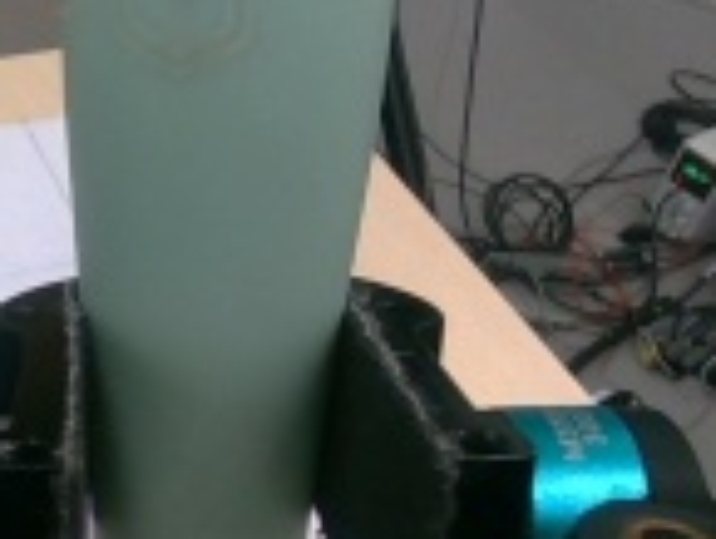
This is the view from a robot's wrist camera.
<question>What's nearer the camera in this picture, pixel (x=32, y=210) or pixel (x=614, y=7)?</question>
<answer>pixel (x=32, y=210)</answer>
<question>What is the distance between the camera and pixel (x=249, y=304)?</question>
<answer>8.7 centimetres</answer>
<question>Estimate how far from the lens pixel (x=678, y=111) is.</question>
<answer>211.5 centimetres</answer>
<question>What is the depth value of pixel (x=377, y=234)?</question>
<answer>66.8 centimetres</answer>
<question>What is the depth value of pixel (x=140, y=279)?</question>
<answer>8.5 centimetres</answer>
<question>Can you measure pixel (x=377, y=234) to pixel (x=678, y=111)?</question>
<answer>156.4 centimetres</answer>
